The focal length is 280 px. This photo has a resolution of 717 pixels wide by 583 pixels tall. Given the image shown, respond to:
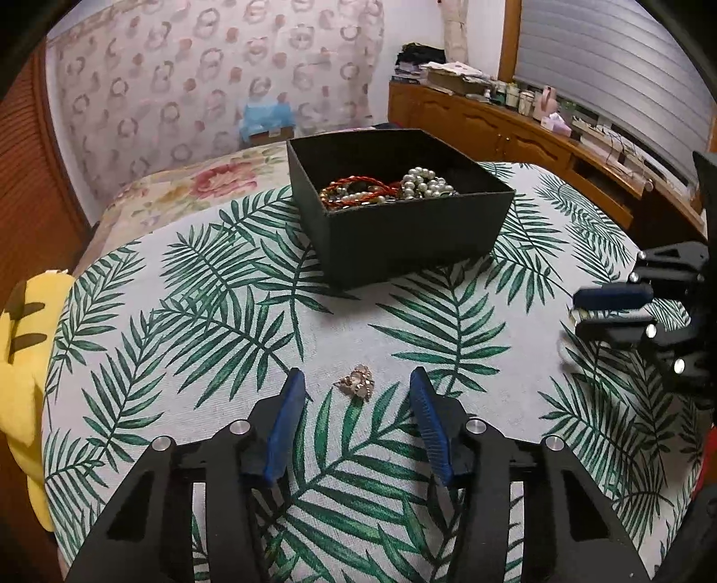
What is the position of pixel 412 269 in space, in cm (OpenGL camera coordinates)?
(3.5, 2.3, -17.4)

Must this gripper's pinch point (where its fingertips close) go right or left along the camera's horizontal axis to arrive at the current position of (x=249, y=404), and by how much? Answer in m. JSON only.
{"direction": "left", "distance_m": 0.053}

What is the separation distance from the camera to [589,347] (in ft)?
0.47

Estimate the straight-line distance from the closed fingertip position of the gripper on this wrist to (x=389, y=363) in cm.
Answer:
1.9

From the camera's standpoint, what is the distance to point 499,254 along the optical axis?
195 mm

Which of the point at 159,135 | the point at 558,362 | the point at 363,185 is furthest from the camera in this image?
the point at 159,135

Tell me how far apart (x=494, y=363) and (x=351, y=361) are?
0.08 m

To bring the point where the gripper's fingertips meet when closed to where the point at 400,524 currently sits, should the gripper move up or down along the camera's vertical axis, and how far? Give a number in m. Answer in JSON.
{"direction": "down", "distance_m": 0.058}

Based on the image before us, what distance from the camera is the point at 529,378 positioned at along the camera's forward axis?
0.430 ft

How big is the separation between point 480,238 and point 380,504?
16.9 centimetres

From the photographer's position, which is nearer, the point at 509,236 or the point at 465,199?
the point at 465,199

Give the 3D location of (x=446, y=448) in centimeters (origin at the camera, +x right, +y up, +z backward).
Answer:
(2.6, -4.2, -7.1)

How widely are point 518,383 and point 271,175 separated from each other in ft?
3.29

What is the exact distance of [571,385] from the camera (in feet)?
0.41

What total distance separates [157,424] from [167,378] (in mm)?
28

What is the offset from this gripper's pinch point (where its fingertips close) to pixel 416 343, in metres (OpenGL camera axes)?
(0.031, 0.014, -0.015)

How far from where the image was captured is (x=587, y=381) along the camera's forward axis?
12.7 cm

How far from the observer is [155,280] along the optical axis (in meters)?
0.17

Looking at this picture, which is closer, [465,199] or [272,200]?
[465,199]

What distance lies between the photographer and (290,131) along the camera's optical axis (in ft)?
5.00

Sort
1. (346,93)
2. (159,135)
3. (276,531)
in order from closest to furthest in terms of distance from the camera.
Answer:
(276,531) < (159,135) < (346,93)

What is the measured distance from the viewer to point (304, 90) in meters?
1.48

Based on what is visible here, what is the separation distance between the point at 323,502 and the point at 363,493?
0.70 inches

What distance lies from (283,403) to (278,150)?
1.24 metres

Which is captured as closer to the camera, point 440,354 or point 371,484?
point 371,484

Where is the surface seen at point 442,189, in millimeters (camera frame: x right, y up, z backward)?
(68, 93, -202)

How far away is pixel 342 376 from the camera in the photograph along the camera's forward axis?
5.22 inches
